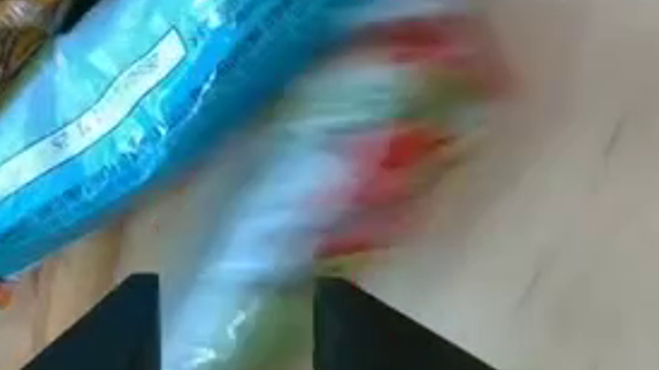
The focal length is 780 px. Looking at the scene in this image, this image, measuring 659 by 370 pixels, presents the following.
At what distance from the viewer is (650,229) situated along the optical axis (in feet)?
0.516

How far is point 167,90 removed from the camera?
11.9cm

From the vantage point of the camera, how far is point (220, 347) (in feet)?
0.444

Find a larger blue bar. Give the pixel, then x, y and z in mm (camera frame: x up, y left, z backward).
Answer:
(208, 20), at (24, 18, -113)

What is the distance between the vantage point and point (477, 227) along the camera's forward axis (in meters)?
0.156

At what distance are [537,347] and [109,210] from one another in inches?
3.60

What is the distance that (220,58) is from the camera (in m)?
0.116

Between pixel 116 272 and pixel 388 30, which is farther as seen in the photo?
pixel 116 272

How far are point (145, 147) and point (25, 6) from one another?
29mm

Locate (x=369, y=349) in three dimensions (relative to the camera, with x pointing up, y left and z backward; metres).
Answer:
(-0.017, -0.004, -0.084)

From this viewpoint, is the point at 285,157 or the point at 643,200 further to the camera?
the point at 643,200

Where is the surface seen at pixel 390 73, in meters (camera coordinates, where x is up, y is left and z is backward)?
(0.017, -0.009, -0.124)

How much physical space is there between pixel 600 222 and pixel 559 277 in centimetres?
1.3

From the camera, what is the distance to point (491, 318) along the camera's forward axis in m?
0.165

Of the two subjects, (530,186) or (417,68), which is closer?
(417,68)

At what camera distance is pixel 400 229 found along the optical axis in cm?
15.3

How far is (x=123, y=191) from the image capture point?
126 millimetres

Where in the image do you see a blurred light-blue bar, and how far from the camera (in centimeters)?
(316, 253), 13.3 centimeters

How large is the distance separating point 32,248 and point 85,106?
0.029 meters
